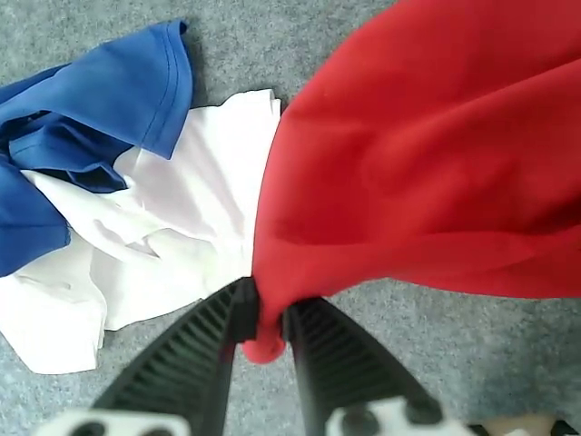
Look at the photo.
[request] Estimate depth: pixel x=491, y=139. Answer in inches. Round it.
[reply] Pixel x=491, y=139 sits about 7 inches away.
[request] Estimate depth: the red shirt at x=427, y=172. Answer in inches. Round it.
[reply] The red shirt at x=427, y=172 sits about 7 inches away.
[request] Estimate depth: the blue shirt at x=90, y=127. Answer in inches. Round it.
[reply] The blue shirt at x=90, y=127 sits about 8 inches away.
[request] Estimate depth: pixel x=158, y=286. Answer in inches. Round it.
[reply] Pixel x=158, y=286 sits about 11 inches away.
[request] Estimate depth: the white shirt at x=172, y=228. Answer in inches. Round it.
[reply] The white shirt at x=172, y=228 sits about 9 inches away.
[request] Estimate depth: pixel x=404, y=381. Answer in inches. Round it.
[reply] Pixel x=404, y=381 sits about 3 inches away.
